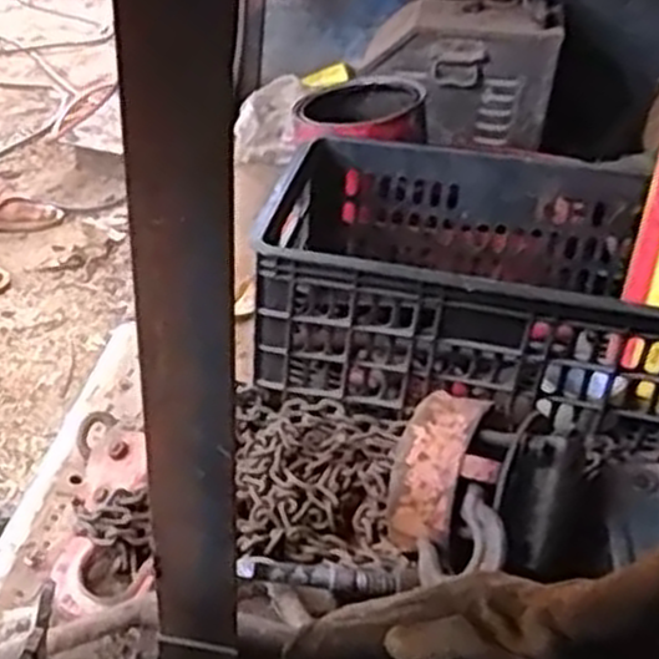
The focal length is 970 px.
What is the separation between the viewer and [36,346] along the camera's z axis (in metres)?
1.36

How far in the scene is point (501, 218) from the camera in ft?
3.81

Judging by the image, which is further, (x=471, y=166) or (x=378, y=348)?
(x=471, y=166)

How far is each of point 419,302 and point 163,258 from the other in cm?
46.9

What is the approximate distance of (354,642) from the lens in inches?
24.00

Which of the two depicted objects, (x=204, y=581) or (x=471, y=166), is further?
(x=471, y=166)

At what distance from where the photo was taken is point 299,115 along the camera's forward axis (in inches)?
47.29

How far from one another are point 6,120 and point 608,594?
197.6 centimetres

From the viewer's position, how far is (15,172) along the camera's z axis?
1.96 metres

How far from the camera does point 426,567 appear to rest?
2.446ft

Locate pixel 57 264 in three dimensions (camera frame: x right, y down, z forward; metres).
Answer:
(-0.448, -0.106, 1.548)

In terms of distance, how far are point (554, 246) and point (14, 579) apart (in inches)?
27.59

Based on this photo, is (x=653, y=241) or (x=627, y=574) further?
(x=653, y=241)

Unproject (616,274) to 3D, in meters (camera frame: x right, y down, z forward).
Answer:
(0.314, -0.060, 1.160)

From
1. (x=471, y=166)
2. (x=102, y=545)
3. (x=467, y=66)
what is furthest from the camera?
(x=467, y=66)

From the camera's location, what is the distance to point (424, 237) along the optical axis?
1163mm

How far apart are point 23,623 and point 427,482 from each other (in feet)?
1.17

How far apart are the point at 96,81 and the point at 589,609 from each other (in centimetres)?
211.4

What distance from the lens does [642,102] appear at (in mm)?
1825

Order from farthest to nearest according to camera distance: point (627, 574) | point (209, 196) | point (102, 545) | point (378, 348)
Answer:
point (378, 348), point (102, 545), point (627, 574), point (209, 196)

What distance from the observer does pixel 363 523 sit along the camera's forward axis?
89.8 centimetres

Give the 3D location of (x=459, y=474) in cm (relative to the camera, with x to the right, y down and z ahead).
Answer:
(9.2, 10.8, 74.4)

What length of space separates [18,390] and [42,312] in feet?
0.67
